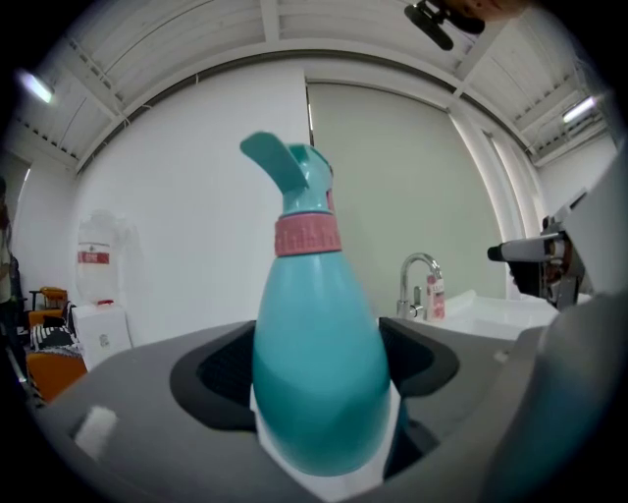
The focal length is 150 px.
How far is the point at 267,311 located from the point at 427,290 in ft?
1.987

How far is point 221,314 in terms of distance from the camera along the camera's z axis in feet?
1.480

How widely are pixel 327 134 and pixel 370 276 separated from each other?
0.853m

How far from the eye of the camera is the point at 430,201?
2.373 feet

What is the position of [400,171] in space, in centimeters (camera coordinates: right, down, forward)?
(50.4, -46.7, 74.5)

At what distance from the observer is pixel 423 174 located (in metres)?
0.749

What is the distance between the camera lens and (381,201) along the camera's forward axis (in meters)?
0.711

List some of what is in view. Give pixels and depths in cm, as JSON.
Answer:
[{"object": "spray bottle", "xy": [318, 335], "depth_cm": 5.3}]

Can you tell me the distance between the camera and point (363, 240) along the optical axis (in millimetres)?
679

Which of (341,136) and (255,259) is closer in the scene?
(255,259)

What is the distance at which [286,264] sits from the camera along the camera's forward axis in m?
0.066

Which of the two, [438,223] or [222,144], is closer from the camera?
[222,144]

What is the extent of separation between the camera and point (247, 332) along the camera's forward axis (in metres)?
0.064

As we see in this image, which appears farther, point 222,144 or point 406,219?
point 406,219

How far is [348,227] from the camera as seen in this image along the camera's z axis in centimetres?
68.3

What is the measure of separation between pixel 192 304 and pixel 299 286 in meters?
0.634

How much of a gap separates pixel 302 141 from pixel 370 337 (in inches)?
27.90

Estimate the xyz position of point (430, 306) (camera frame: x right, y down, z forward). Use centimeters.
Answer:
(42.3, 20.6, 44.7)
